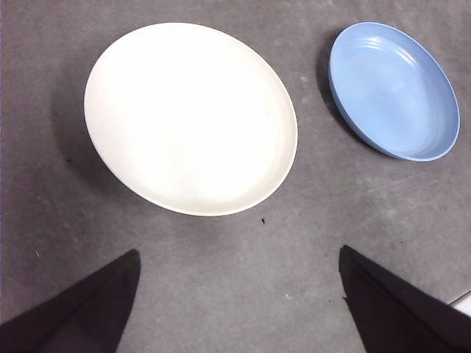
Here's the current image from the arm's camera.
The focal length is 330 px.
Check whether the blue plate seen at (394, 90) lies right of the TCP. Yes.
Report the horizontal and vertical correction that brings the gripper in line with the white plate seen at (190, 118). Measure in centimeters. Left by 5.3 centimeters / up by 0.8 centimeters.
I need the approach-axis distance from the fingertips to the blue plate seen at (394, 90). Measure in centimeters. 36.5 centimeters.
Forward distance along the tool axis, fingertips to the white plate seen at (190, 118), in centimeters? 23.4 centimeters.
